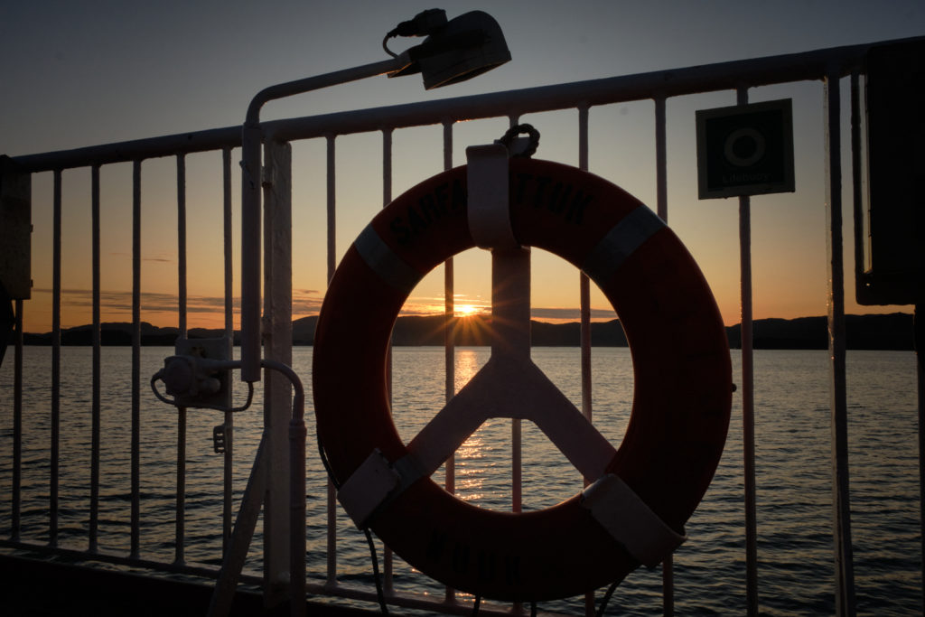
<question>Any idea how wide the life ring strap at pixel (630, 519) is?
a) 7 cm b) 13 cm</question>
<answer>a</answer>
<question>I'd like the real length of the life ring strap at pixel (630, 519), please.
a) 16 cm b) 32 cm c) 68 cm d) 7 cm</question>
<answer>a</answer>
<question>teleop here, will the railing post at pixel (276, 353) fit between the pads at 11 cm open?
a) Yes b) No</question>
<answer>a</answer>
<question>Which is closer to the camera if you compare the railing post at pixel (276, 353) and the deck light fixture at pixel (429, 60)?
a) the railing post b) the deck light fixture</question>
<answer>b</answer>
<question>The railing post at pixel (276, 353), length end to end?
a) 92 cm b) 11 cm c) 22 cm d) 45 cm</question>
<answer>a</answer>
